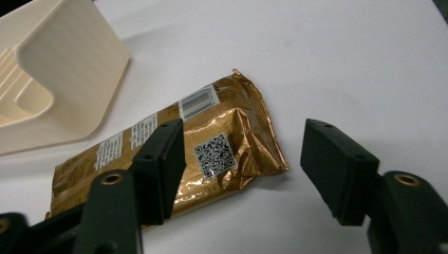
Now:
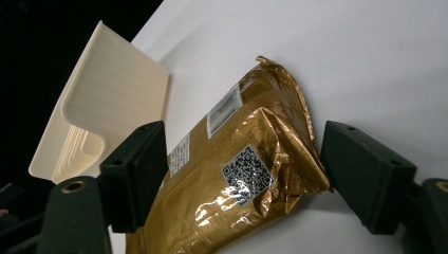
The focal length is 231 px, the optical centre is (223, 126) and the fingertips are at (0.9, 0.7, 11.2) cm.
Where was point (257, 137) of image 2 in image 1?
[230, 128]
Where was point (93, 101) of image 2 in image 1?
[51, 53]
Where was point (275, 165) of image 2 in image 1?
[238, 152]
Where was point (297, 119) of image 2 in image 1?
[261, 121]
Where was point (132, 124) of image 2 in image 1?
[86, 92]
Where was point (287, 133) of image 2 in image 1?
[253, 131]
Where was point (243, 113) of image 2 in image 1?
[220, 109]
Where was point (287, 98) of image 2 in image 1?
[255, 106]
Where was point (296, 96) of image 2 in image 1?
[261, 106]
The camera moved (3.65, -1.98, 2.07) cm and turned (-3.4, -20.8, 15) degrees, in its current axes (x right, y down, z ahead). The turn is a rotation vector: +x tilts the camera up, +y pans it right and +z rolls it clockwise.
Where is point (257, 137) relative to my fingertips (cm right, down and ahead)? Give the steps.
In image 1: (230, 128)
Lens distortion: small
Corrected for the turn = (230, 128) rotated by (3.4, 20.8, -15) degrees = (316, 100)
Disparity in x = 316 - 257 = 59 px
Pixels from centre = 316 - 223 = 93 px
Depth = (focal length * move right - pixels from centre * move ahead) / disparity = (231 * 3.65 - 93 * 2.07) / 59 = (843.15 - 192.51) / 59 = 650.64 / 59 = 11.0 cm
Right of the camera = (x - centre x) * depth / focal length = (257 - 223) * 11.0 / 231 = 1.6 cm
Down from the camera = (y - centre y) * depth / focal length = (137 - 126) * 11.0 / 231 = 0.5 cm
Offset = (right, down, depth) - fingertips = (1.6, 0.5, 11.0) - (0.9, 0.7, 11.2) = (0.7, -0.2, -0.2) cm
Between the fingers? yes
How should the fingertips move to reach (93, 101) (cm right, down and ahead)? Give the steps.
In image 1: (51, 53)
Lens distortion: small
Corrected for the turn = (51, 53) rotated by (3.4, 20.8, -15) degrees = (144, 82)
Disparity in x = 144 - 93 = 51 px
Pixels from centre = 144 - 223 = -79 px
Depth = (focal length * move right - pixels from centre * move ahead) / disparity = (231 * 3.65 - (-79) * 2.07) / 51 = (843.15 - (-163.53)) / 51 = 1006.68 / 51 = 19.7 cm
Right of the camera ≈ -11.2 cm
Down from the camera ≈ -2.2 cm
Offset = (right, down, depth) - fingertips = (-11.2, -2.2, 19.7) - (0.9, 0.7, 11.2) = (-12.1, -2.9, 8.5) cm
Between the fingers? no
